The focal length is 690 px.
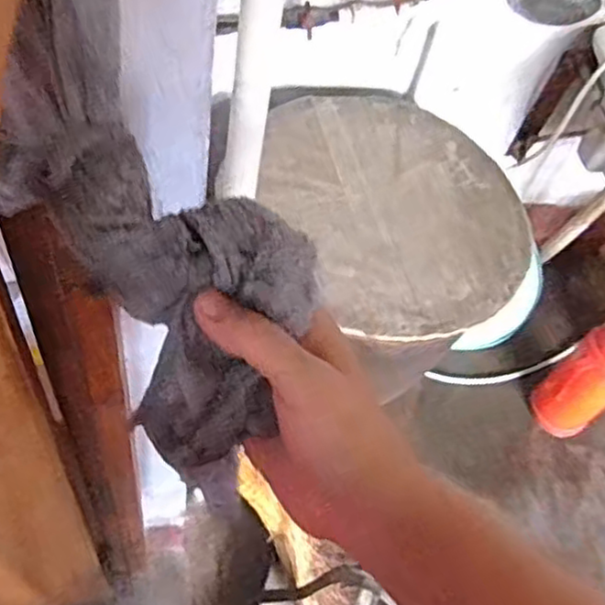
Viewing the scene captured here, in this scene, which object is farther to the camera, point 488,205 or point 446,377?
point 446,377

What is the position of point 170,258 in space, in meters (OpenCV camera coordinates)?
(-0.055, -0.019, 0.281)

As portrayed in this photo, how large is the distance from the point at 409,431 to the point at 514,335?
319 millimetres

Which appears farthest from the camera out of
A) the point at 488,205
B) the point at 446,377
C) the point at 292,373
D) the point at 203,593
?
the point at 446,377

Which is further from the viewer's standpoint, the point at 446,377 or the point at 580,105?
the point at 446,377

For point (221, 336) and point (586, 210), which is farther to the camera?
point (586, 210)

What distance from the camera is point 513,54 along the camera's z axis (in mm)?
1340

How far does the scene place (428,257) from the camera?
114.8 cm

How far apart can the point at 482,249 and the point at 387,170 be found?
213mm

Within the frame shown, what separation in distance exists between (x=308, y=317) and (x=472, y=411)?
4.601ft

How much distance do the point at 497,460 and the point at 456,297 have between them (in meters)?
0.644

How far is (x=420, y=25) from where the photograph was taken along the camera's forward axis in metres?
1.262

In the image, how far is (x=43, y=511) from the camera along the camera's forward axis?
35.41 inches

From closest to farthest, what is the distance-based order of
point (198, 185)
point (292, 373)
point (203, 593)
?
point (292, 373) < point (198, 185) < point (203, 593)

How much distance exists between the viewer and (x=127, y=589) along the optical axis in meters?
1.333

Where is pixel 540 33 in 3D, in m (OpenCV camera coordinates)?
(0.432, -0.501, 1.292)

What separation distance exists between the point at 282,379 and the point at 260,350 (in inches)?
0.58

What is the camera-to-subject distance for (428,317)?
1.086 metres

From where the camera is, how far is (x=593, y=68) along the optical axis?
1.343 metres

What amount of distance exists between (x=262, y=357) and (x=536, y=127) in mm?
1373

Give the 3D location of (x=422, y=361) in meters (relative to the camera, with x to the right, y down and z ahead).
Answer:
(0.262, 0.126, 1.634)

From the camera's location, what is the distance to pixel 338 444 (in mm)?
290

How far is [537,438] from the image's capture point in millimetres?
1658
